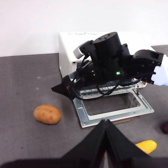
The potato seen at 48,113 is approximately 9.0 cm in width.
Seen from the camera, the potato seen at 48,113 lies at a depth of 56.9 cm.
